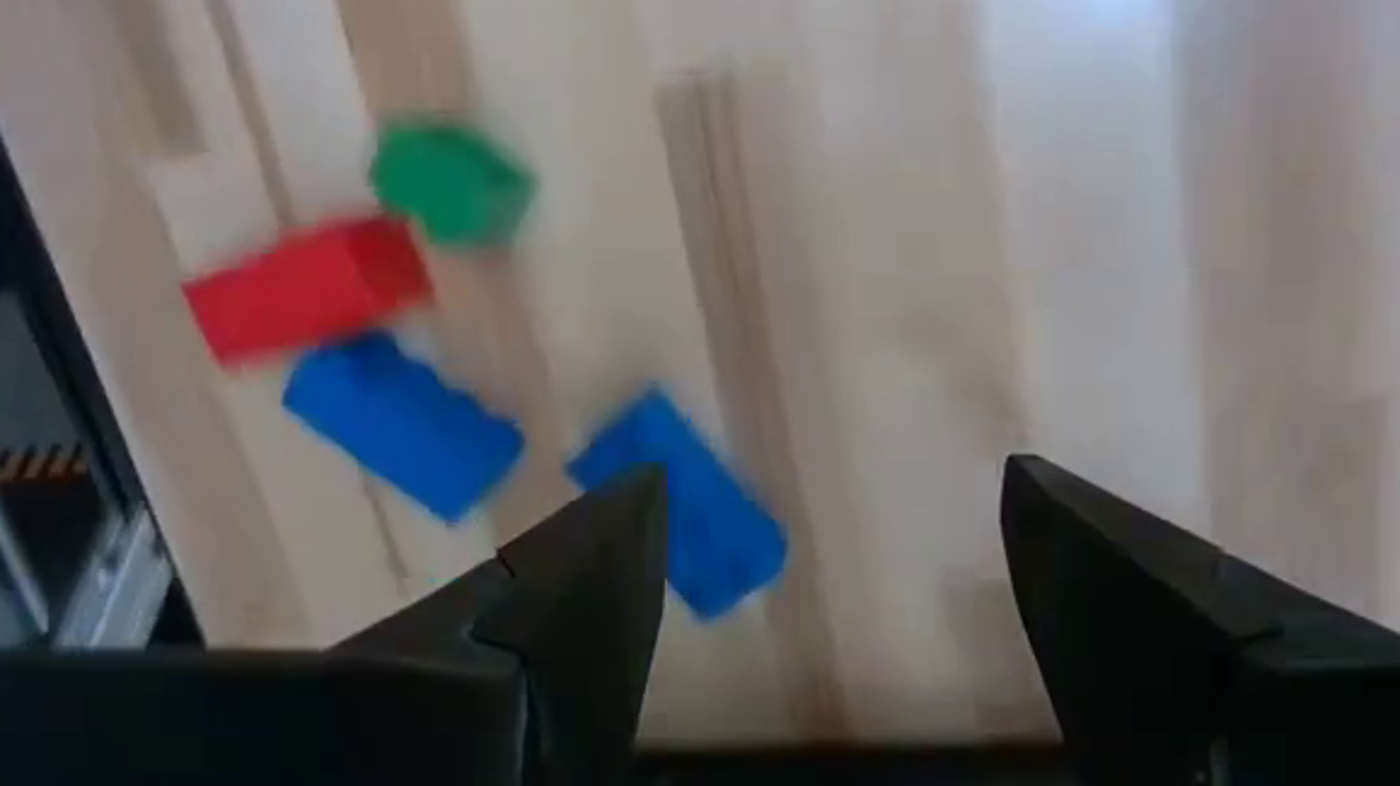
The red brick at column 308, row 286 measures three centimetres across.
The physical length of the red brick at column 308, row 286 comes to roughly seven centimetres.
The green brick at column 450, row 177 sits twenty-one centimetres from the camera.
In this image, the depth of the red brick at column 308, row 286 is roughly twenty-two centimetres.
